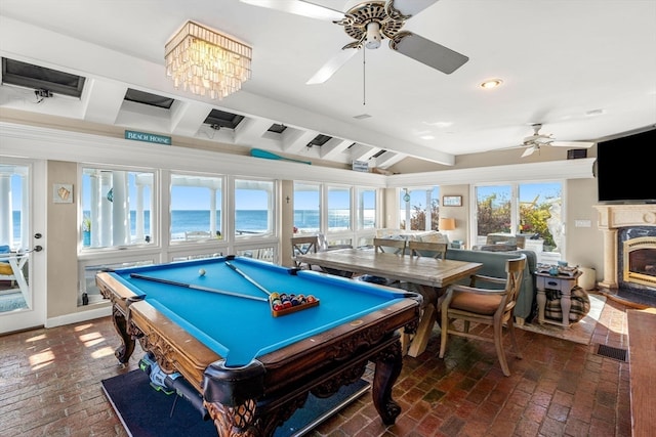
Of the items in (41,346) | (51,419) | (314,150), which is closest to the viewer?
(51,419)

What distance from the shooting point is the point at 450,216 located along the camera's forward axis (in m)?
7.47

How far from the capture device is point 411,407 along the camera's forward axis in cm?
222

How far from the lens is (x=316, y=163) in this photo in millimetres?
6719

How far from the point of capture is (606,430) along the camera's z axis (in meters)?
1.98

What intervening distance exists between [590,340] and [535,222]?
3.60 meters

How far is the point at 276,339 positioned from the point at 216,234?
4.13m

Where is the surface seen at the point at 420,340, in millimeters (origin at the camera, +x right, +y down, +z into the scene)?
(916, 1205, 3037)

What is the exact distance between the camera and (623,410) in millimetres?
2145

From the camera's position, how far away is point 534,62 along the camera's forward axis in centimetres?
281

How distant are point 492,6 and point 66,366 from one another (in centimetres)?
448

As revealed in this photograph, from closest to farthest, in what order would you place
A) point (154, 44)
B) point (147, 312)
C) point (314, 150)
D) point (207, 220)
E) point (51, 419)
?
point (147, 312) < point (51, 419) < point (154, 44) < point (207, 220) < point (314, 150)

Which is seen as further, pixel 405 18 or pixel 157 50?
pixel 157 50

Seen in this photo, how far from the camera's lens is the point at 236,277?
265 cm

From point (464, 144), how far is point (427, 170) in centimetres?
160

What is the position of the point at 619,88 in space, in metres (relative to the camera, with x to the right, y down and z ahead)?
(3.19, -1.42, 3.36)

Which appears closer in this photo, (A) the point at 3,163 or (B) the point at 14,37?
(B) the point at 14,37

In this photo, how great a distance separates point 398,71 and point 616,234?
5.05 metres

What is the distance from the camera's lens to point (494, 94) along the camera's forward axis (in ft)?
11.8

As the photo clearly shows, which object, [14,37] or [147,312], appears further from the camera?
[14,37]

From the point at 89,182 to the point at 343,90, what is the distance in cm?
353

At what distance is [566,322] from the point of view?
11.8 feet

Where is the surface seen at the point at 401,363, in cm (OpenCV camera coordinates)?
(48, 95, 200)
